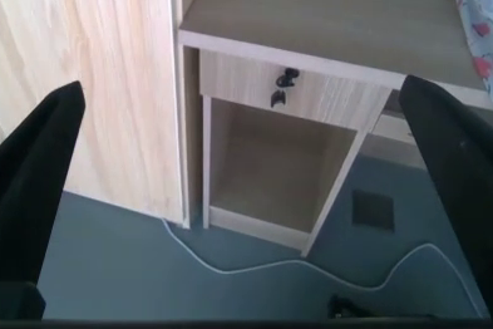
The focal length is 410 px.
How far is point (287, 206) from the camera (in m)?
0.971
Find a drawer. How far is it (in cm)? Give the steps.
Location: (343, 102)
Endpoints: (200, 73), (380, 110)
Size in the image = sqrt((380 - 200)^2 + (110 - 73)^2) = 184 px
Physical size ≈ 26.6 cm
Distance from the camera = focal length * physical size / size in the image = 410 * 26.6 / 184 = 59.3 cm
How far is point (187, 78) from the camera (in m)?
0.653
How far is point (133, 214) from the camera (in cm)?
107.6
